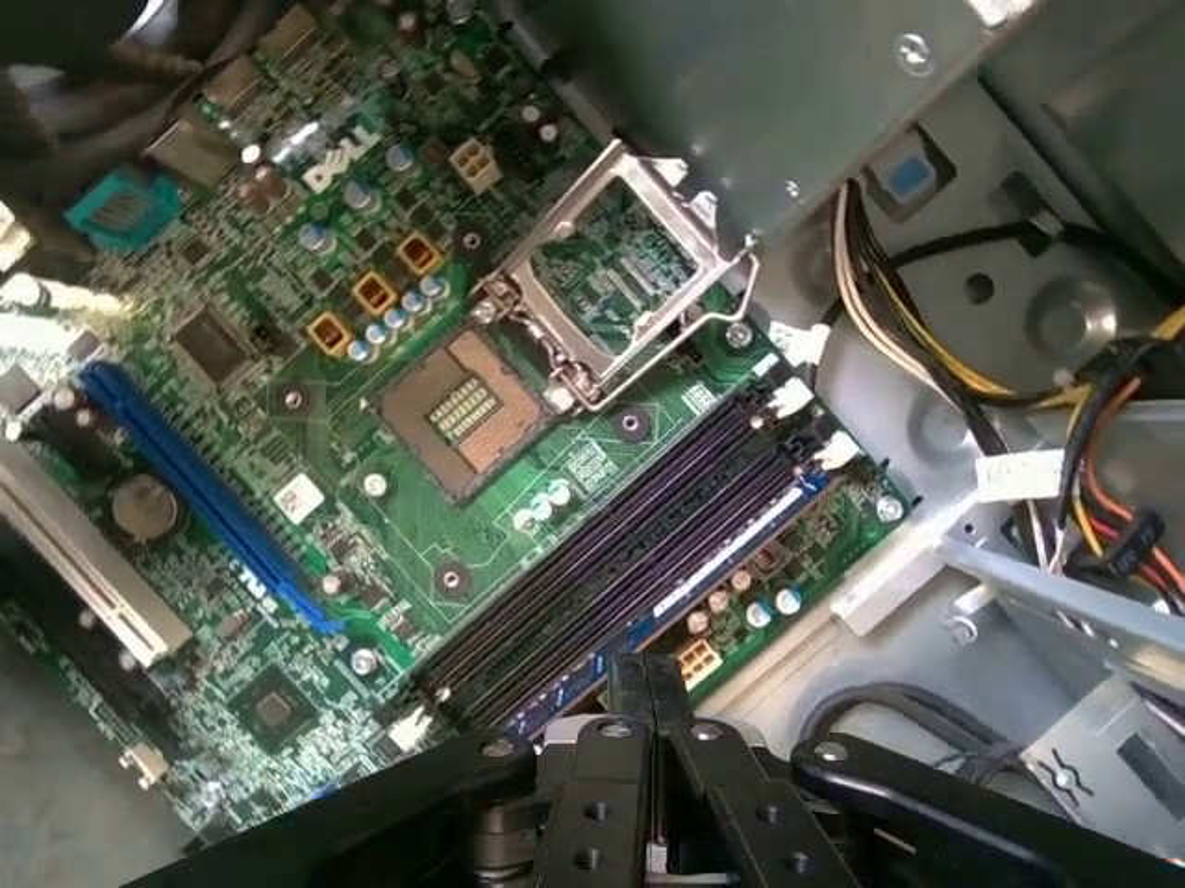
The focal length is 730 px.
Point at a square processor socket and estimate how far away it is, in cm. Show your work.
Pixel: (458, 407)
Edges: (421, 363), (505, 463)
Size in pixels = √((505 − 421)² + (463 − 363)²) = 131 px
True size ≈ 4.0 cm
Depth = focal length × true size / size in pixels = 730 × 4.0 / 131 = 22.3 cm
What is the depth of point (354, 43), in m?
0.222
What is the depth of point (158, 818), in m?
0.230
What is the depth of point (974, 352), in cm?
23.6
